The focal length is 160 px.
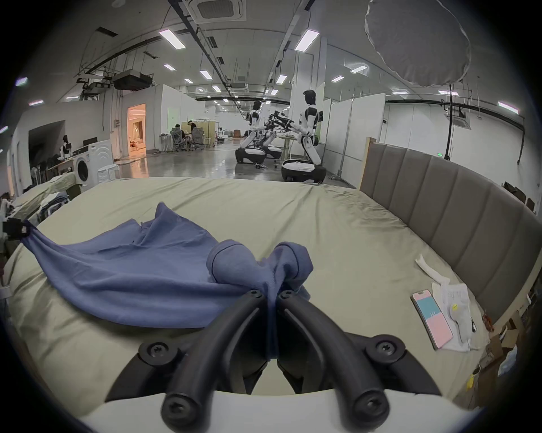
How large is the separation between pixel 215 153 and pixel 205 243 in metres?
5.822

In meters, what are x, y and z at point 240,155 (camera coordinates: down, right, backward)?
(-1.479, -0.739, -3.659)

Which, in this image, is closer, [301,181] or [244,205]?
[244,205]

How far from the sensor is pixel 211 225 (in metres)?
0.456

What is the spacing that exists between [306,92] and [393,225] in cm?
244.3

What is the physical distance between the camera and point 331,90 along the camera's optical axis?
648.5cm

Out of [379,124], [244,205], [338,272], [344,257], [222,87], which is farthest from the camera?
[222,87]

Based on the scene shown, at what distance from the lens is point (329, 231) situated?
19.28 inches

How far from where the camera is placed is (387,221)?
0.597 m

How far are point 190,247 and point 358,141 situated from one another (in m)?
3.188

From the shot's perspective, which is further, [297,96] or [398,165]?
[297,96]

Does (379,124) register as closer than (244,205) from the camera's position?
No

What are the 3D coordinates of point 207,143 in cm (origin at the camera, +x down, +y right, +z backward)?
(-338.6, -289.6, -656.8)

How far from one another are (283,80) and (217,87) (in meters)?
3.306

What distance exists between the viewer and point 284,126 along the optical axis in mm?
2489

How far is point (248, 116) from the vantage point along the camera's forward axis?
3291mm

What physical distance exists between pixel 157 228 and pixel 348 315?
0.449 m

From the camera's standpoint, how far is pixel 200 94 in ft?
20.464

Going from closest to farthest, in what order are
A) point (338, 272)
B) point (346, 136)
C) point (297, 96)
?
1. point (338, 272)
2. point (346, 136)
3. point (297, 96)

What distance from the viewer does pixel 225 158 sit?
14.719ft

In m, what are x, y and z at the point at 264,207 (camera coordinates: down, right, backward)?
(-0.034, -0.025, -0.604)

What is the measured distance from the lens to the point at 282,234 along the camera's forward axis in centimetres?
45.3

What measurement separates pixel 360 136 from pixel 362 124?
0.251 metres
